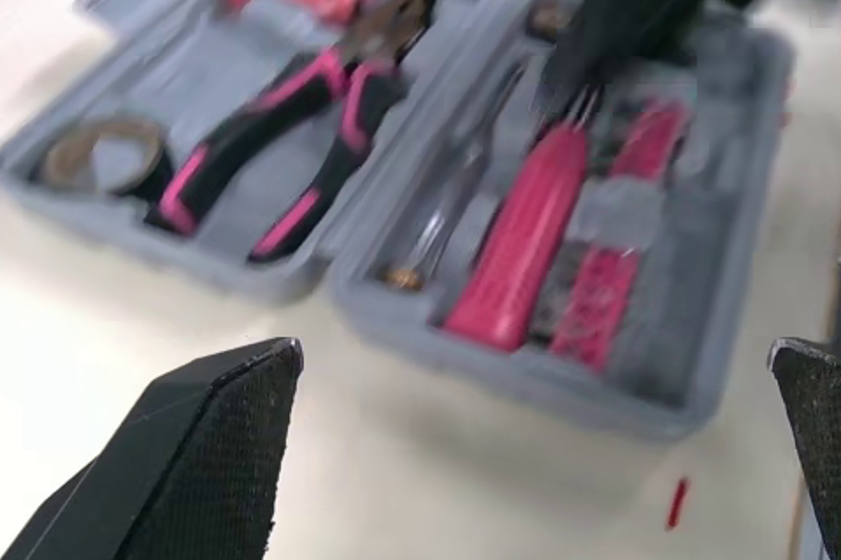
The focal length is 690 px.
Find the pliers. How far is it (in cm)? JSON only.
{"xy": [353, 71], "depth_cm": 27.2}
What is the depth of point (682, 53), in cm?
29.4
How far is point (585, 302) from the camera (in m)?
0.211
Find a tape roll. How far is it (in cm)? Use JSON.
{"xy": [115, 158], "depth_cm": 24.2}
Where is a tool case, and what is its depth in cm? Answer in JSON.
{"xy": [188, 58], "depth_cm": 27.9}
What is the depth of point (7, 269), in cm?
22.2
